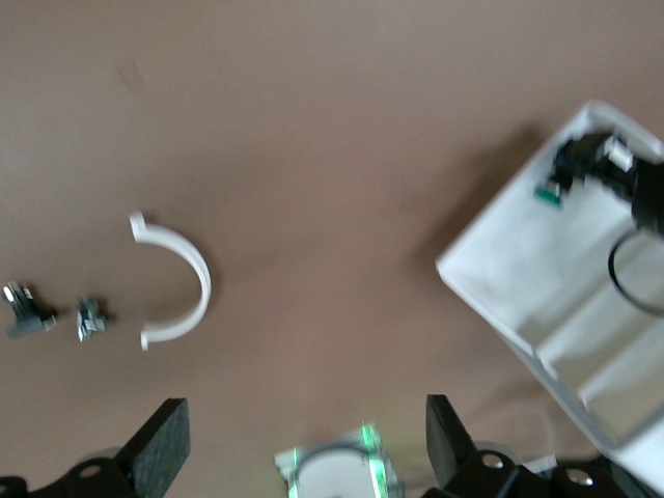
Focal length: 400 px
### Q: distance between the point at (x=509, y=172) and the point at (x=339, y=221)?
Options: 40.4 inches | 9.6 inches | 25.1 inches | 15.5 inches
9.6 inches

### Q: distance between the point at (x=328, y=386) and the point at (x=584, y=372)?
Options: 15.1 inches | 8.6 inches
15.1 inches

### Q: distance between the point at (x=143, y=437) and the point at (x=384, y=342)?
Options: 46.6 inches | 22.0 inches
22.0 inches

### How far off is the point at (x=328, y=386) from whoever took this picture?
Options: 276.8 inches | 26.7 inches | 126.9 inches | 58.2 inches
26.7 inches

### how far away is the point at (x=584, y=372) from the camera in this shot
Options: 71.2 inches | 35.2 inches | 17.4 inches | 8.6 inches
17.4 inches

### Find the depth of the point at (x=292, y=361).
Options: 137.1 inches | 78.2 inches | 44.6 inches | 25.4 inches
25.4 inches

